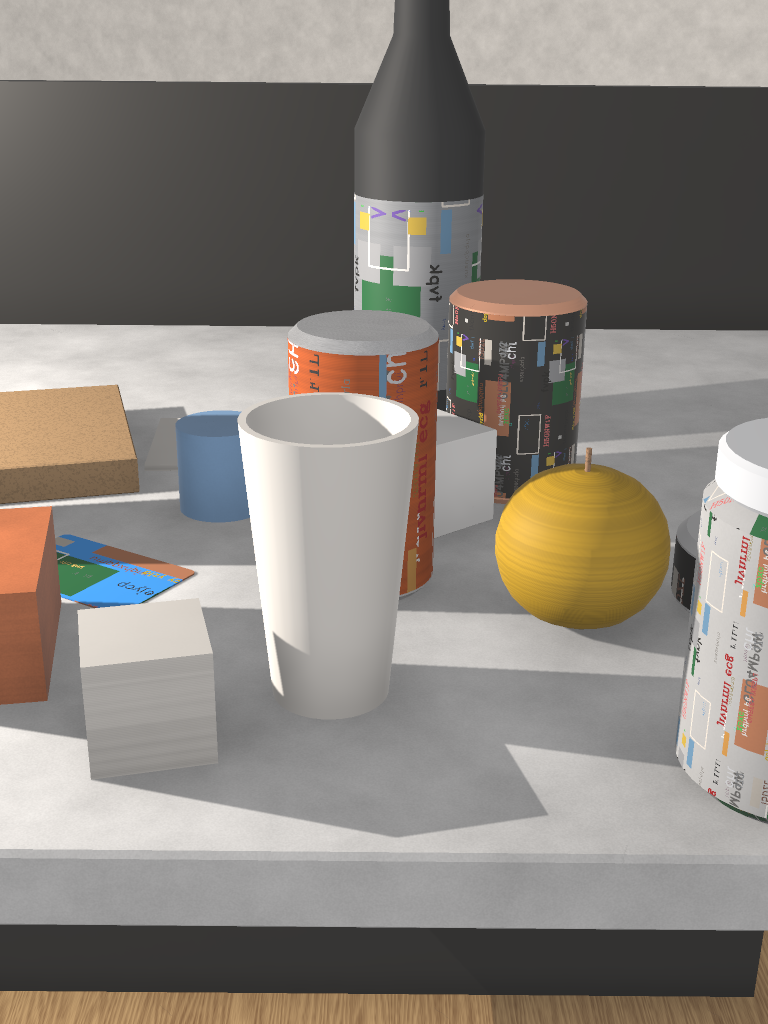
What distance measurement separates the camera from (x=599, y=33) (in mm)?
3633

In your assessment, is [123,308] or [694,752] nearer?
[694,752]

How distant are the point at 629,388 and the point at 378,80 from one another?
30.4cm

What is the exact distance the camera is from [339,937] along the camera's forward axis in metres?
1.297

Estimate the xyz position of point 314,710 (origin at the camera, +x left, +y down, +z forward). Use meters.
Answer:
(0.026, 0.075, 0.467)

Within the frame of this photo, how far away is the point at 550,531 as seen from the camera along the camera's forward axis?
504 millimetres

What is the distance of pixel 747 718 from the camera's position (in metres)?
0.396

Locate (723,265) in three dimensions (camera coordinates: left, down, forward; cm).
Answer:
(-28.4, -20.6, 103.2)

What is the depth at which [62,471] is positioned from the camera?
0.671 meters

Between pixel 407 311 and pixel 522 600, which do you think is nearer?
pixel 522 600

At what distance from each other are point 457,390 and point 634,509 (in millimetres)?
182

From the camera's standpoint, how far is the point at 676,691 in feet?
1.607

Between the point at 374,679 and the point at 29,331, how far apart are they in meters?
0.666

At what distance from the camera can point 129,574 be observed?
585 mm

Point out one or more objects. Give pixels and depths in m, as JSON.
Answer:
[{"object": "card", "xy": [111, 574], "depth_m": 0.585}, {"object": "cylinder", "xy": [211, 467], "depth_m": 0.636}]

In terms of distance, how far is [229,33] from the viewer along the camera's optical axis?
406.3cm

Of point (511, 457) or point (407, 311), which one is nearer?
point (511, 457)

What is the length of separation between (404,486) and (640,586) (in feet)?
0.411
